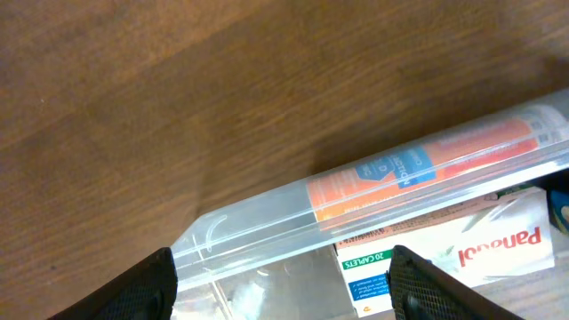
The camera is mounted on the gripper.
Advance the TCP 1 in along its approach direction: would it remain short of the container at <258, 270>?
Yes
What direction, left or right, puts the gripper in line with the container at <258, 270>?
left
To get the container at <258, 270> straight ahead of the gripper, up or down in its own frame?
Down
